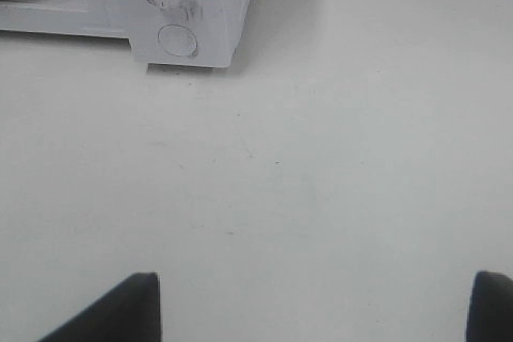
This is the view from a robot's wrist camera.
Q1. Is a left pan the correct fix for the round button at (178, 41) being off-centre?
A1. Yes

Q2. Relative to the round button at (178, 41), is the camera's pointing error a rightward one?
A2. Yes

